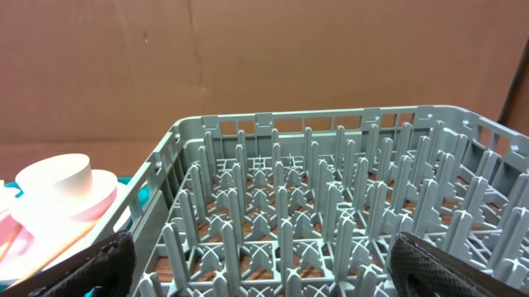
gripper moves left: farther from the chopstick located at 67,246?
no
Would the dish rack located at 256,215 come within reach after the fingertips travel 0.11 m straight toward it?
no
